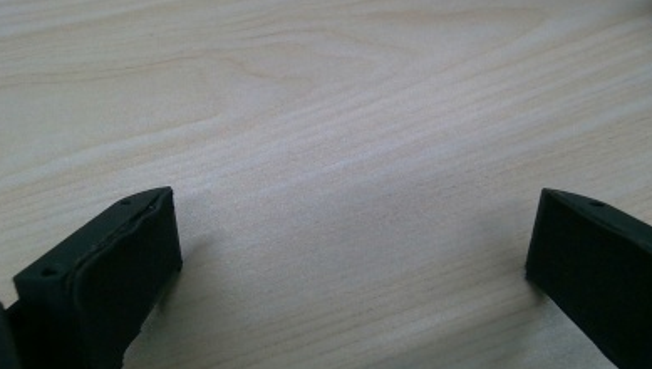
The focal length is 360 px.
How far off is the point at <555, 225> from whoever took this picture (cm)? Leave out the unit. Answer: 7.8
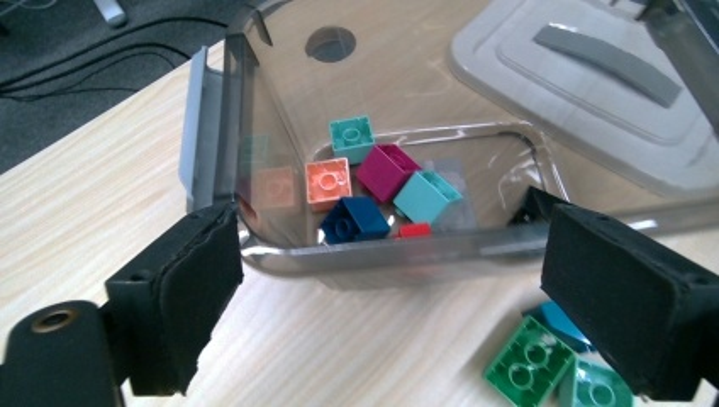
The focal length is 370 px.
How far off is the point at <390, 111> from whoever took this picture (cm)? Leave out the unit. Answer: 32.2
